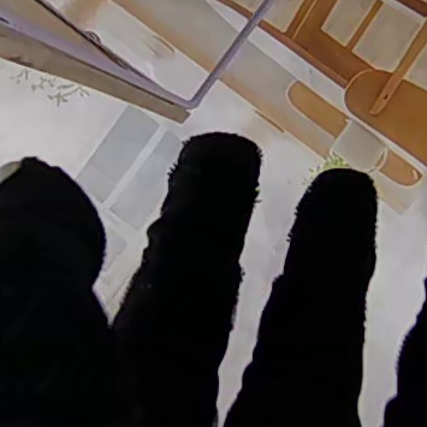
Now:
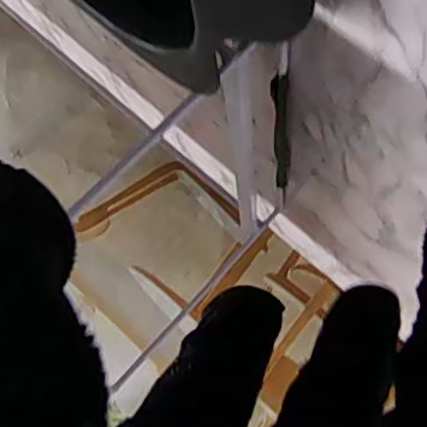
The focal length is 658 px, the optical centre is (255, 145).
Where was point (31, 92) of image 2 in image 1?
out of view
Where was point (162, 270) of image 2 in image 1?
out of view
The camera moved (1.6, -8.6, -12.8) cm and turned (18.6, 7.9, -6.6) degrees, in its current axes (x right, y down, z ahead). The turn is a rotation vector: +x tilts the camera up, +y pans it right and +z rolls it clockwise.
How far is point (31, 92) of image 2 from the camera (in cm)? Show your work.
Match in image 1: out of view, so can't triangulate
Depth by eye ≈ 84.4 cm
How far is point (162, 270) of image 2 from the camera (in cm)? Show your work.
Match in image 1: out of view, so can't triangulate
Depth by eye ≈ 75.4 cm
